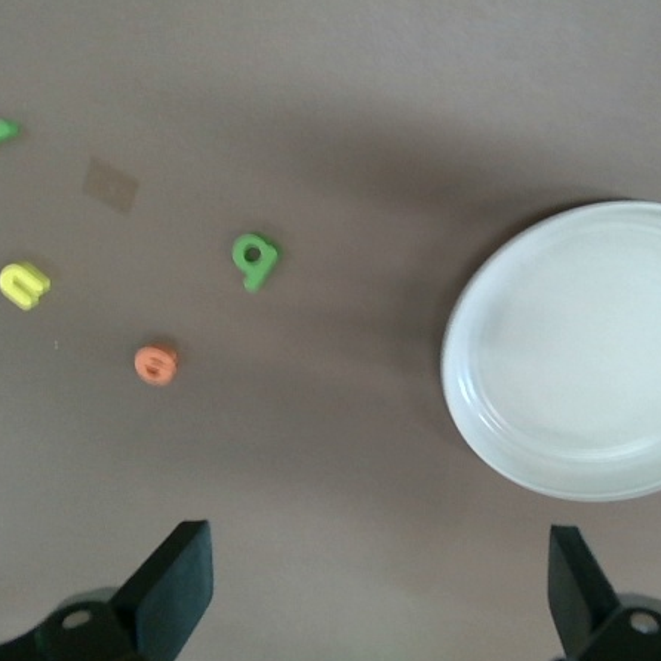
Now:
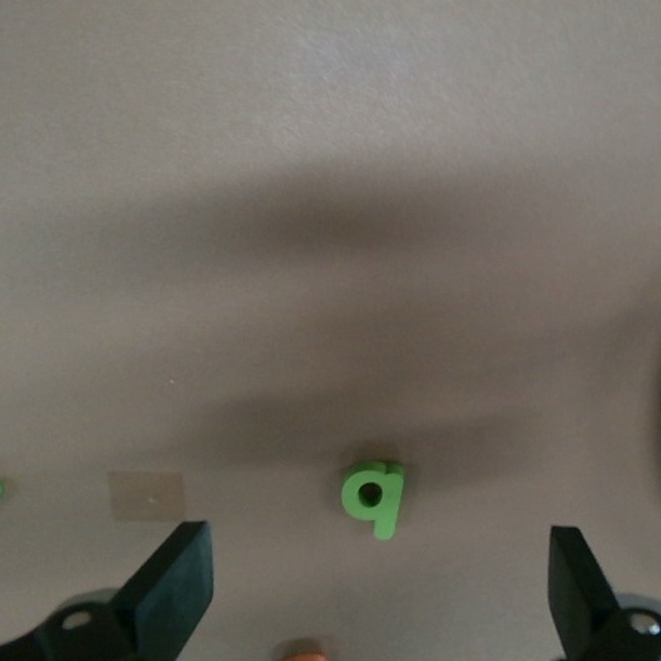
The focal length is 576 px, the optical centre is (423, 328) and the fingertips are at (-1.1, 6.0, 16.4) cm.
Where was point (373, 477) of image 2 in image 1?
[259, 244]
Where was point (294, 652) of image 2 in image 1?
[158, 342]
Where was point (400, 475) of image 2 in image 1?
[276, 254]
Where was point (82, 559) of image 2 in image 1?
[49, 207]
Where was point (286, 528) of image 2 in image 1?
[190, 252]
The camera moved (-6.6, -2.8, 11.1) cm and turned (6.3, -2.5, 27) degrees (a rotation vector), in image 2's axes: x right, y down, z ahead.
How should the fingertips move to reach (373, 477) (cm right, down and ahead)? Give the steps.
In image 1: (259, 244)
Lens distortion: small
Corrected for the turn = (259, 244) rotated by (-6.3, 2.5, -27) degrees = (280, 383)
Parallax in y = 383 − 477 = -94 px
Pixels from centre = 383 − 328 = 55 px
Depth = (focal length × move down − pixels from centre × move ahead) ÷ parallax = (576 × (-2.8) − 55 × 11.1) ÷ (-94) = (-1612.8 − 610.5) ÷ (-94) = -2223.3 ÷ (-94) = 23.7 cm
Right of the camera = (x − centre x) × depth ÷ focal length = (373 − 423) × 23.7 ÷ 576 = -2.1 cm
Down from the camera = (y − centre y) × depth ÷ focal length = (477 − 328) × 23.7 ÷ 576 = 6.1 cm
From the fingertips = (right, down, depth) − fingertips = (-2.1, 6.1, 23.7) − (-1.1, 6.0, 16.4) = (-1.0, 0.1, 7.3) cm
Would closing now pinch that exact spot? no
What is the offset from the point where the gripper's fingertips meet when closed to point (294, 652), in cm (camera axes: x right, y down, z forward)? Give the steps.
In image 1: (158, 342)
Lens distortion: small
Corrected for the turn = (158, 342) rotated by (-6.3, 2.5, -27) degrees = (232, 516)
Parallax in y = 516 − 652 = -136 px
Pixels from centre = 516 − 328 = 188 px
Depth = (focal length × move down − pixels from centre × move ahead) ÷ parallax = (576 × (-2.8) − 188 × 11.1) ÷ (-136) = (-1612.8 − 2086.8) ÷ (-136) = -3699.6 ÷ (-136) = 27.2 cm
Right of the camera ≈ -6.2 cm
Down from the camera ≈ 15.5 cm
From the fingertips = (right, down, depth) − fingertips = (-6.2, 15.5, 27.2) − (-1.1, 6.0, 16.4) = (-5.1, 9.5, 10.8) cm
Would closing now pinch that exact spot? no
